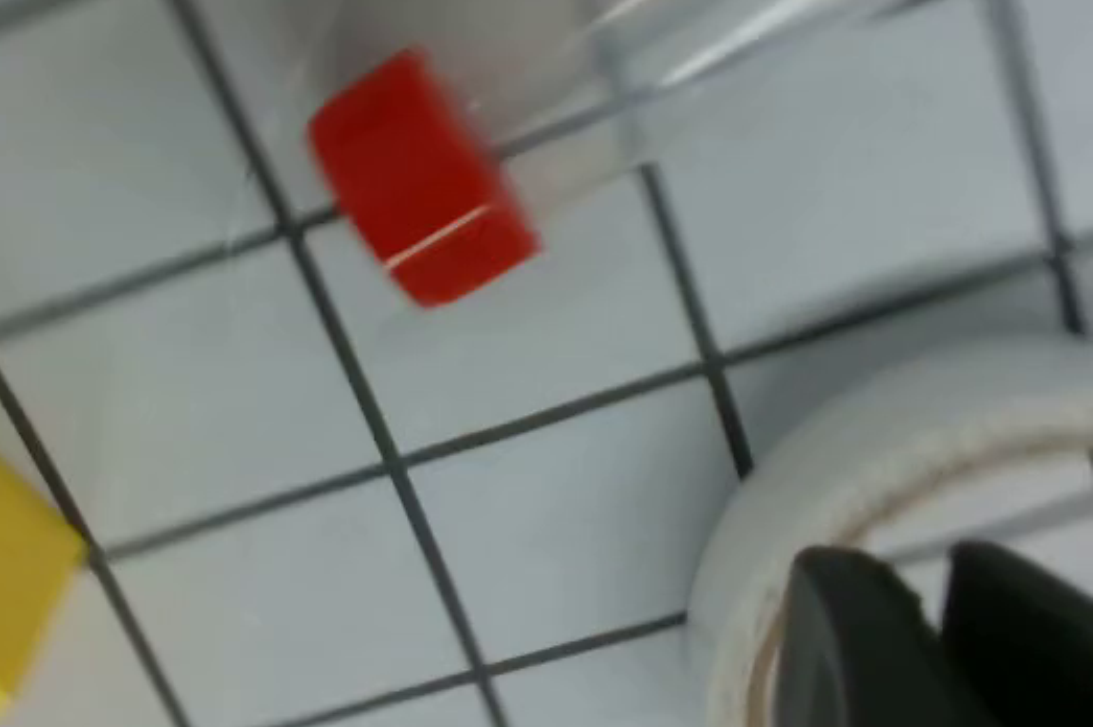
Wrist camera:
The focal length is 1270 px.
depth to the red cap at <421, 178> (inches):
6
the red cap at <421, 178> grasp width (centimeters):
2
